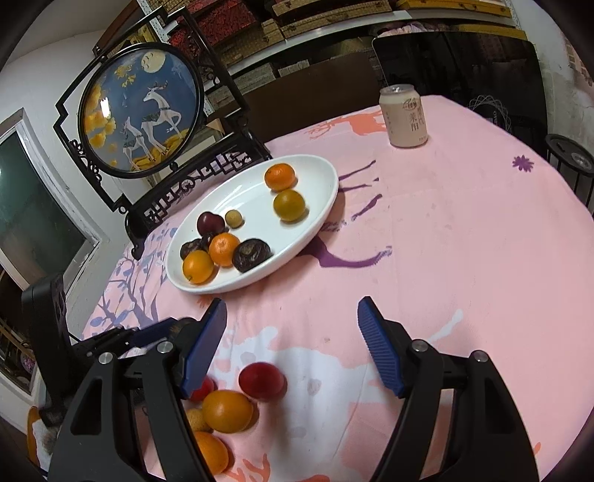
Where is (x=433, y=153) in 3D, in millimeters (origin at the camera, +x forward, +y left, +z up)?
(255, -193, 123)

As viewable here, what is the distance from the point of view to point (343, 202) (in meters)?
0.26

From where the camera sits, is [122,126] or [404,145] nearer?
[404,145]

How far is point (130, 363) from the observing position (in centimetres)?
6.6

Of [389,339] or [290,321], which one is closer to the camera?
[389,339]

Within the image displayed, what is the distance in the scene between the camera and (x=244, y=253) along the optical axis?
0.23 m

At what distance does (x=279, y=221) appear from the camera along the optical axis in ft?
0.93

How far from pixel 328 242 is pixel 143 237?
19.28 inches

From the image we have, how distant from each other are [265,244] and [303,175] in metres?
0.15

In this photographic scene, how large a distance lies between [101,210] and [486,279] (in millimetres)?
1573

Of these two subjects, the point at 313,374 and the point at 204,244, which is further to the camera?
the point at 204,244

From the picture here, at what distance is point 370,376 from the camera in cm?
12.6

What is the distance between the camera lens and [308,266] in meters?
0.22

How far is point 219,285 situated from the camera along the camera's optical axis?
0.640ft

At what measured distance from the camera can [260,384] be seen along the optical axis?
13.2 cm

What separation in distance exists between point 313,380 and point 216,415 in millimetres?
74

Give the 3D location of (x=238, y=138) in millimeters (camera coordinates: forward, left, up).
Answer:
(437, 116, 218)
